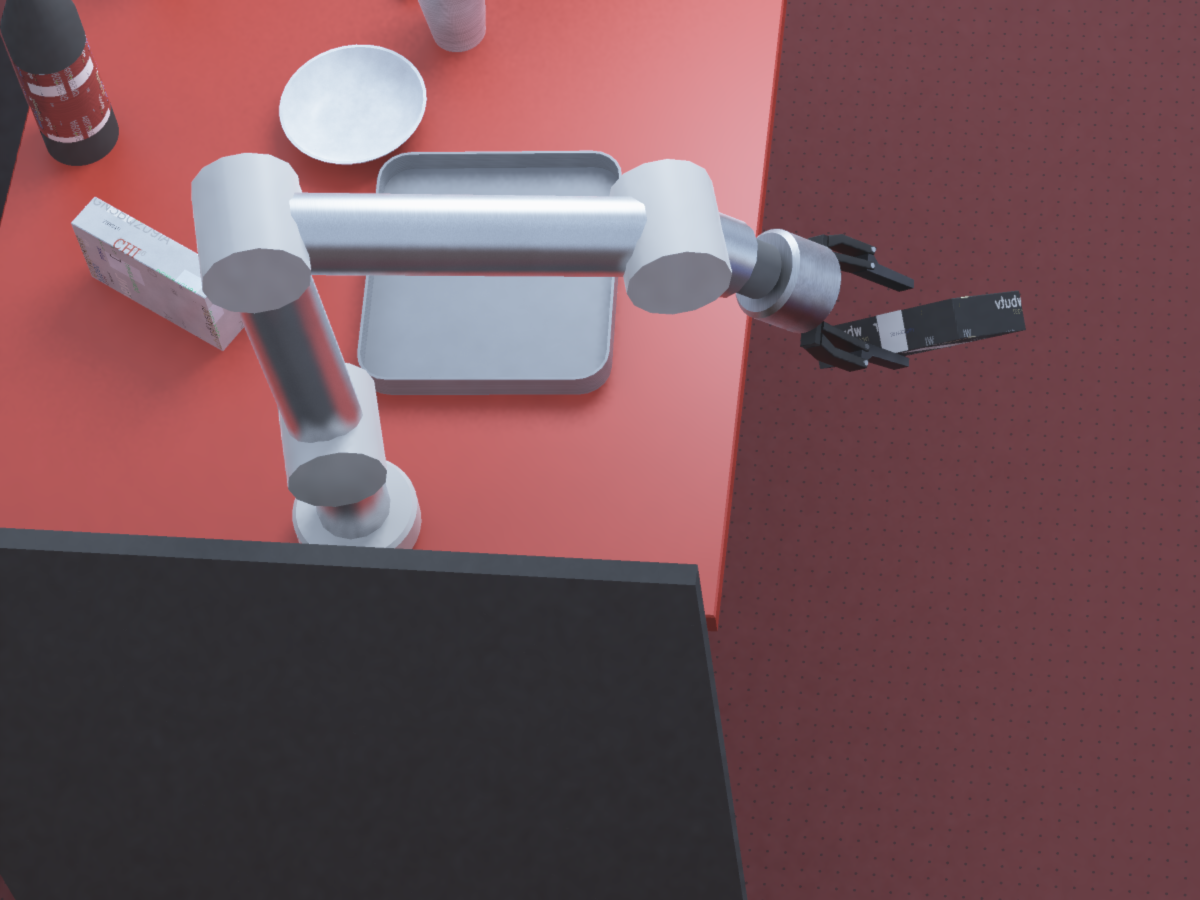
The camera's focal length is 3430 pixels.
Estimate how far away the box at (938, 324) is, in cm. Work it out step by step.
Physical size ≈ 14.3 cm
Endpoints: (863, 341), (1021, 307)
Size in the image = √((1021 - 863)² + (341 - 307)²) = 162 px
Distance = focal length · physical size / size in the image = 3430 · 14.3 / 162 = 302.8 cm
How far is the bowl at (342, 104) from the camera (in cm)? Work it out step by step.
Physical size ≈ 14.6 cm
Endpoints: (280, 104), (425, 104)
Size in the image = 425 - 280 = 145 px
Distance = focal length · physical size / size in the image = 3430 · 14.6 / 145 = 345.4 cm
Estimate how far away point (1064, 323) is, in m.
4.324
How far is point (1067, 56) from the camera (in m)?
4.541
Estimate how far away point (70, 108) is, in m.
3.377
